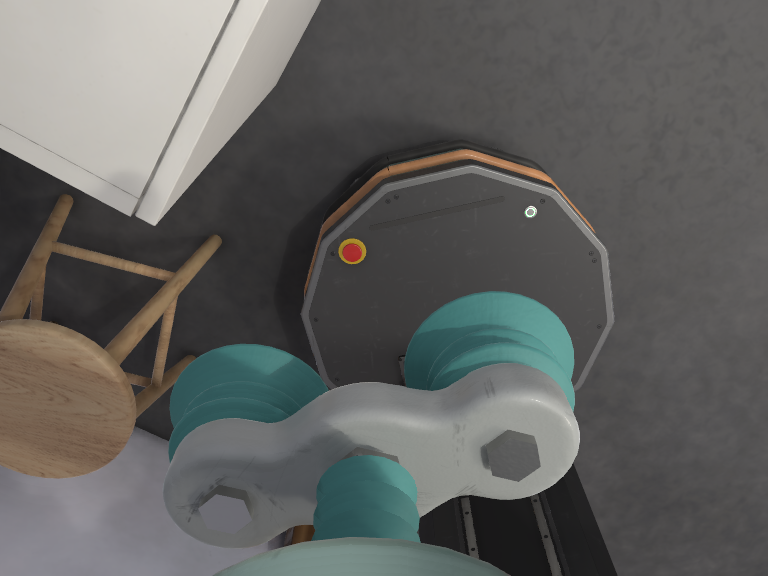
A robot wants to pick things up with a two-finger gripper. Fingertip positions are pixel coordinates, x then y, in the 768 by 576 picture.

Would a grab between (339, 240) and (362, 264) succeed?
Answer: Yes

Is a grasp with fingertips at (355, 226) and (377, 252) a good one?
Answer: No

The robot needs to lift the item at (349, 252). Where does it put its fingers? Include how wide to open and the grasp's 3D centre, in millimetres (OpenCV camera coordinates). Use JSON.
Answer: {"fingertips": [[335, 249], [368, 252]], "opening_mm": 57, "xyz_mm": [-54, -64, 1141]}

